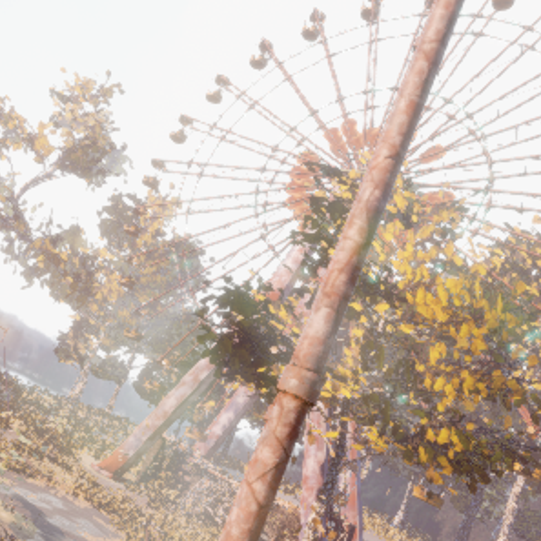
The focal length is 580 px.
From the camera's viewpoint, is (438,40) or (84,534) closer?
(438,40)

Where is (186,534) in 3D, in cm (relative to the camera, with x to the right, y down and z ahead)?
(-441, 1324, 2927)

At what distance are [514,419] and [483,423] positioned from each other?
13.1ft

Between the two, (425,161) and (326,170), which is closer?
(326,170)

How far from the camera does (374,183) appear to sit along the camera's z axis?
3.31 m

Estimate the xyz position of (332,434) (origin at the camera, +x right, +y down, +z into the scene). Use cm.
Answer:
(218, 638, 2368)

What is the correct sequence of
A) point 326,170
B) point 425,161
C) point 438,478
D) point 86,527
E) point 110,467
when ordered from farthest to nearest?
point 425,161, point 110,467, point 326,170, point 86,527, point 438,478

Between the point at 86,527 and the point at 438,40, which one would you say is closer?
the point at 438,40

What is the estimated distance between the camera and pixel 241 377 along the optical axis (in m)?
26.4

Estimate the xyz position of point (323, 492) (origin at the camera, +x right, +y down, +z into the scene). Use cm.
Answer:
(193, 913, 2497)

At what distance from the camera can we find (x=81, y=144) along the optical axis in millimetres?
57880

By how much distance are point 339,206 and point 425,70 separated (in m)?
23.7

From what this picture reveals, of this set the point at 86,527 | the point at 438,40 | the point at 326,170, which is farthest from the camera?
the point at 326,170

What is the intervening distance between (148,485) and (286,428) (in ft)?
122

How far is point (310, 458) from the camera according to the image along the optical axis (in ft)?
115

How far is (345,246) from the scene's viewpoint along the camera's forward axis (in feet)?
10.5

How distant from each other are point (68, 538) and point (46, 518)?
5.69 feet

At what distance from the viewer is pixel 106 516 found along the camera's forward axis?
27593 mm

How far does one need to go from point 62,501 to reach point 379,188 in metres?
27.2

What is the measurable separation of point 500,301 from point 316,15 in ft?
139

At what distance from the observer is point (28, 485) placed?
25577mm

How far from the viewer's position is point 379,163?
3.35 metres

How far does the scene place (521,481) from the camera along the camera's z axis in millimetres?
68861
